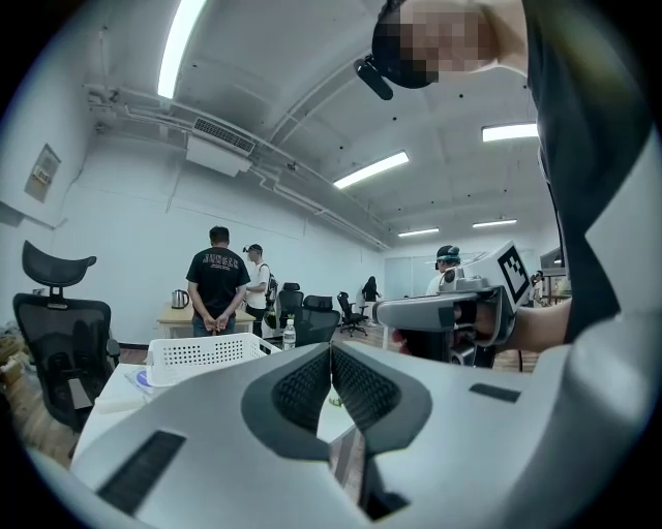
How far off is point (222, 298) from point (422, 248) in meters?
6.02

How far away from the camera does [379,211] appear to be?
5169 millimetres

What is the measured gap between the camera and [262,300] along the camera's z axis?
227.5cm

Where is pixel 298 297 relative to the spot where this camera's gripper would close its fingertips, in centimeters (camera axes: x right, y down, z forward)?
(-66.1, 60.5, 302.5)

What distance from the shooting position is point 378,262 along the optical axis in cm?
617.8

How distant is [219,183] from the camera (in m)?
2.24

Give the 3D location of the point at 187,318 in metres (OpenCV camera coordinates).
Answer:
(-1.348, 0.510, 1.134)

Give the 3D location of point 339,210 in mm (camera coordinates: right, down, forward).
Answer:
(262, -1513, 4159)

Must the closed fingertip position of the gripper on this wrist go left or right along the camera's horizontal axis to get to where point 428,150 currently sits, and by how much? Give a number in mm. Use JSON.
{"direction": "right", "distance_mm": 1916}

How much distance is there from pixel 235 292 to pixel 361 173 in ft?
7.55

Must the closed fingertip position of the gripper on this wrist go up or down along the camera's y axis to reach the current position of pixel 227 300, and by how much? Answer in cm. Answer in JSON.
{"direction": "down", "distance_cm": 25.7}

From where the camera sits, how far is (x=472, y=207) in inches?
137.65

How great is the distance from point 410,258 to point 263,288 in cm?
518.0

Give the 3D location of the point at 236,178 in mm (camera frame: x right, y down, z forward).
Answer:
(-1762, -1637, 2461)

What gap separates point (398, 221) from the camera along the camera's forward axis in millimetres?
5321

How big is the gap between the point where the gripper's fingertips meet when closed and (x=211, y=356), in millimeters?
599

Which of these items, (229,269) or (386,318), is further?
(229,269)

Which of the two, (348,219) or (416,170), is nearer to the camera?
(416,170)

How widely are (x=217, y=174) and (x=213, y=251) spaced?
6.794 ft

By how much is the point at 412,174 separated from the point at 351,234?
249.5cm

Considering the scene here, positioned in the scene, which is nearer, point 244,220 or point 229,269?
point 229,269

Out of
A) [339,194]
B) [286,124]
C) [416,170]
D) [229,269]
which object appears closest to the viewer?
[229,269]

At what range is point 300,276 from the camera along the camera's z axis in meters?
3.44

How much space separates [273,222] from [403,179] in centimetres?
322.0

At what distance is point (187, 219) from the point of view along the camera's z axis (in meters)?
1.89

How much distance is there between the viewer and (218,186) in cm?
223.5

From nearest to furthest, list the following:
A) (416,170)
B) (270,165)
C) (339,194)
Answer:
1. (270,165)
2. (416,170)
3. (339,194)
